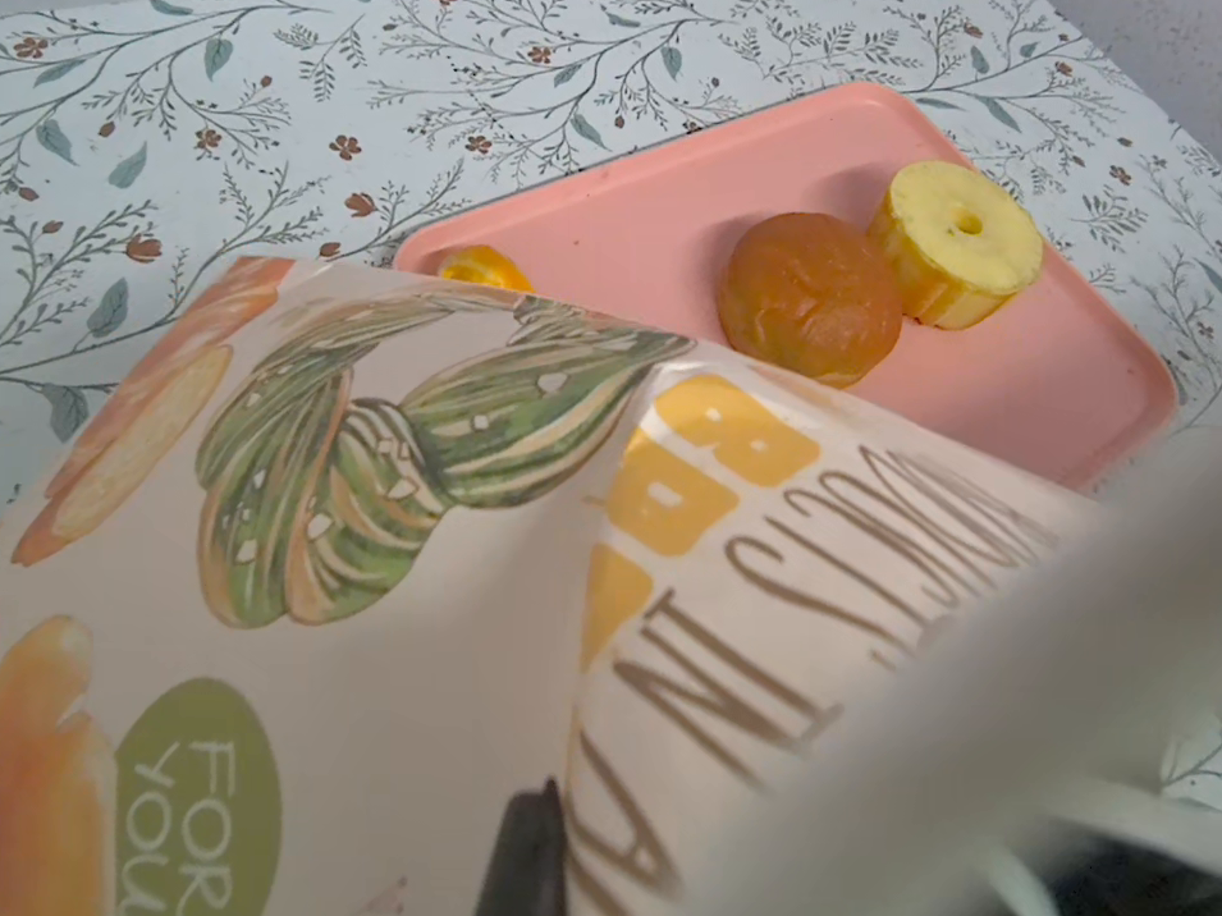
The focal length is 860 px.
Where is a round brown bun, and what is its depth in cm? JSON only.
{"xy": [810, 293], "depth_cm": 42.2}
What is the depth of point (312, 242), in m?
0.434
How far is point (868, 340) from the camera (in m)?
0.425
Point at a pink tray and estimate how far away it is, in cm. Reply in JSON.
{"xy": [1049, 389], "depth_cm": 48.1}
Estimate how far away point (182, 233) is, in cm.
42.3
